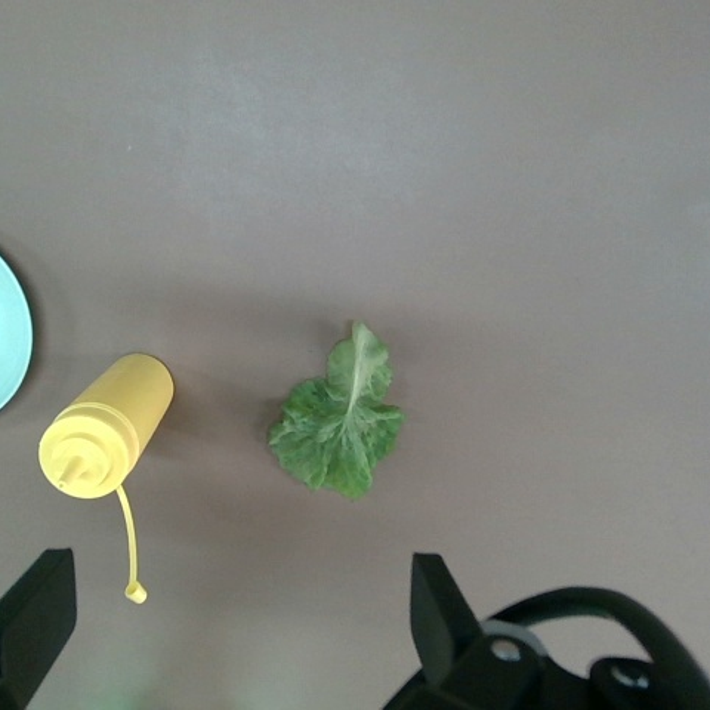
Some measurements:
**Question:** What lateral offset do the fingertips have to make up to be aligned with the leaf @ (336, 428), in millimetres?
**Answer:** Maybe 62 millimetres right.

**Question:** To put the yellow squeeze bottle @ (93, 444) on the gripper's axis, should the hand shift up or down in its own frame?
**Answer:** You'd move down.

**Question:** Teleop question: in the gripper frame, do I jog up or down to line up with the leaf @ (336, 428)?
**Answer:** You'd move down.

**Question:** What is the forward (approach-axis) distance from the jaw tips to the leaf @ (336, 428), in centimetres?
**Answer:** The leaf @ (336, 428) is 37 centimetres ahead.

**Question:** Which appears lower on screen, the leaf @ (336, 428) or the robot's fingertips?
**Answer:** The robot's fingertips are lower in the photo.

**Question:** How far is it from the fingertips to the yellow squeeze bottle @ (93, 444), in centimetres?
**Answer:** 24 centimetres from the fingertips.

